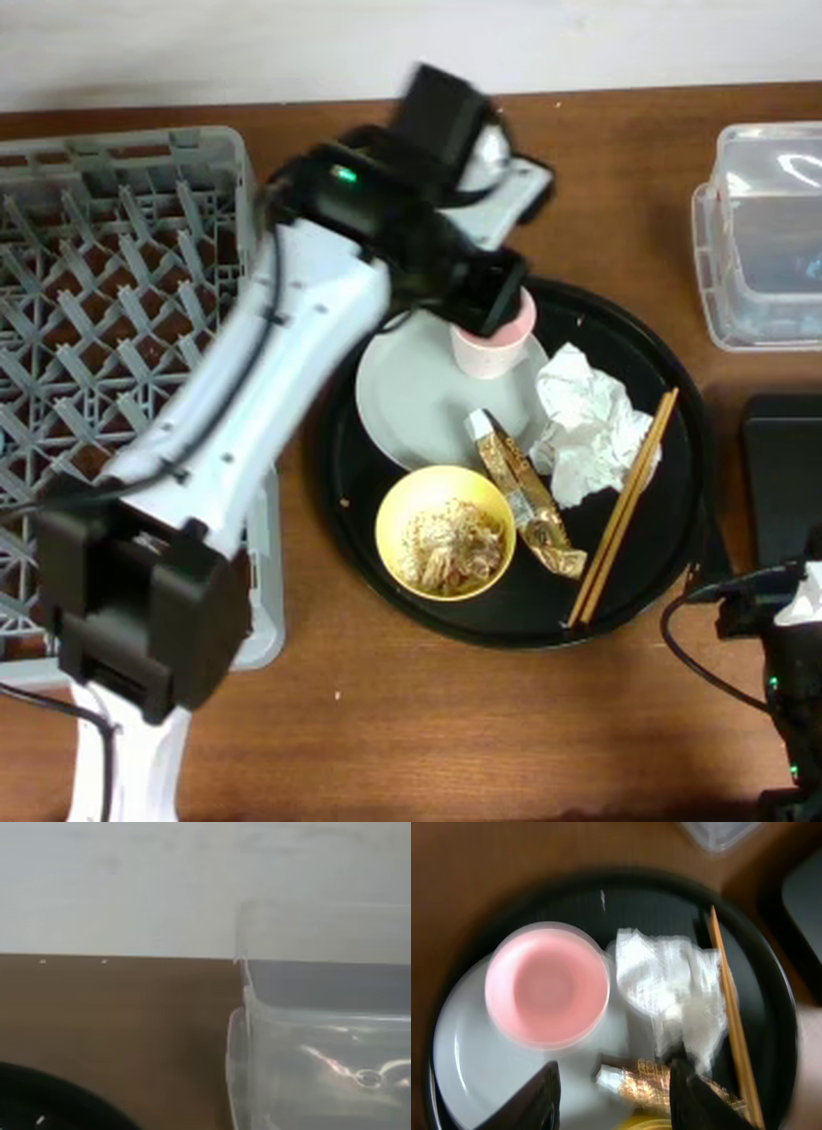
| the point at (x=195, y=843) camera range | 0.586 metres |
| estimated depth of the point at (x=276, y=971) | 0.478 metres |
| which nearer the point at (x=265, y=980) or the point at (x=311, y=1090) | the point at (x=311, y=1090) |
